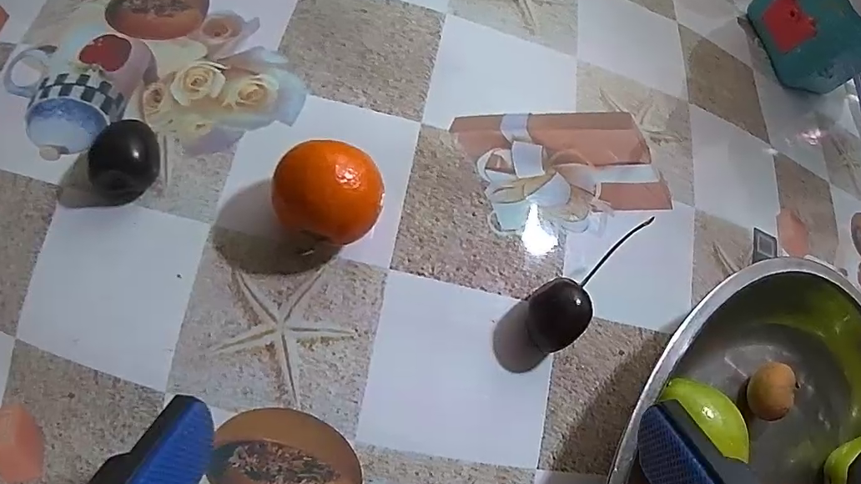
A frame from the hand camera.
To list the larger green fruit at (711, 405) ahead of the tangerine at (326, 184) when naming things across the image from one edge to the other, which edge, left or right, do you begin at? Right.
Imagine a barrier running down the left edge of the frame. Which would be nearer to it sideways, the tangerine at (326, 184) or the larger green fruit at (711, 405)? The tangerine.
Is the left half of the image free of the part of the teal box at (803, 17)? Yes.
